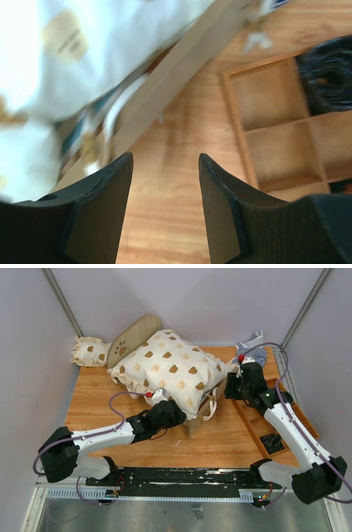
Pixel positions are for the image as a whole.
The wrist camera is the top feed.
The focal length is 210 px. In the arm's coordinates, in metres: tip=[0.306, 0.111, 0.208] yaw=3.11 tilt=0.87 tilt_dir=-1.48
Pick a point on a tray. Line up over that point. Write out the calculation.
Tray: at (264, 104)
Where the gripper would land: (187, 142)
Gap right in the image: about 0.115 m
Gap up in the image: about 0.059 m
Image right, in the arm's axes = (cos(yaw), sin(yaw)) = (cos(3.11), sin(3.11)) = (-1.000, 0.032)
Image up, in the arm's axes = (-sin(yaw), cos(yaw)) = (-0.032, -1.000)
Move = gap right * image right + gap up * image up = 0.115 * (-1.000, 0.032) + 0.059 * (-0.032, -1.000) = (-0.117, -0.055) m
Target = tip + move = (0.306, 0.111) + (-0.117, -0.055) = (0.189, 0.056) m
Length of the move = sqrt((-0.117)^2 + (-0.055)^2) = 0.129 m
Lined up before moving (within 0.02 m)? 0.129 >= 0.02, so no
